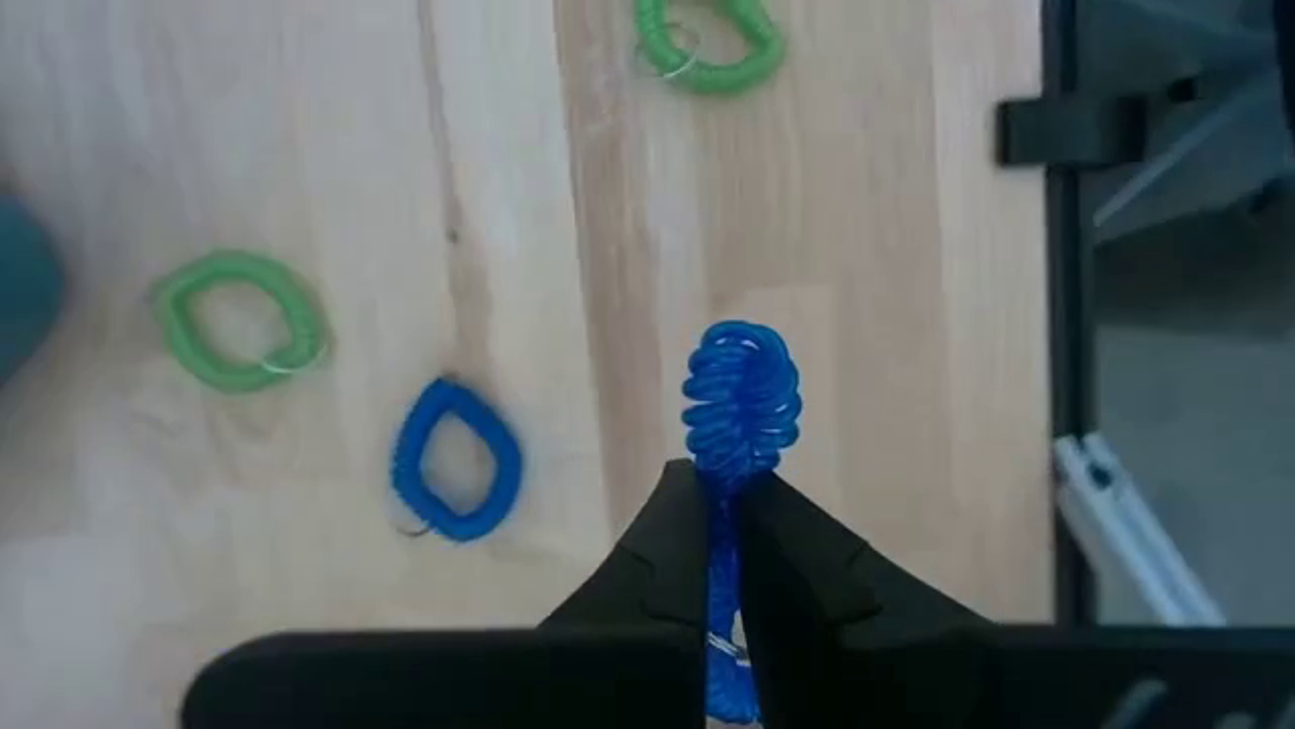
In a mirror-image copy of this photo, is the green keychain seen at (227, 266) to the right or left of the blue keychain seen at (448, 397)?
Answer:
right
If I drag the green keychain seen at (227, 266) straight toward the blue keychain seen at (448, 397), which way does it move in the image, right or left?
Answer:
right
